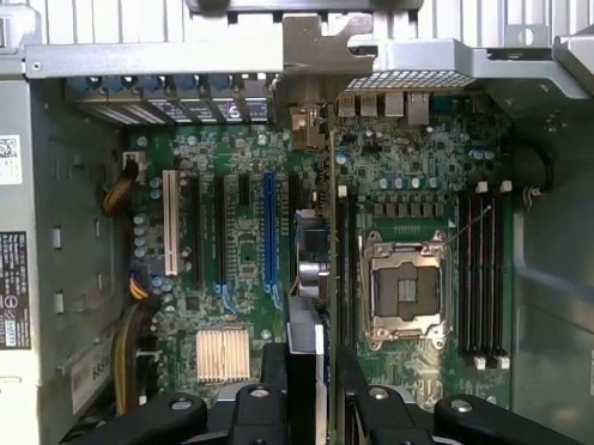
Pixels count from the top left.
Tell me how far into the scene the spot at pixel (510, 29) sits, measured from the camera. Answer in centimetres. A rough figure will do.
26 centimetres
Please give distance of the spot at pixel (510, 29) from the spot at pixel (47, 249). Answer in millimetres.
287 millimetres
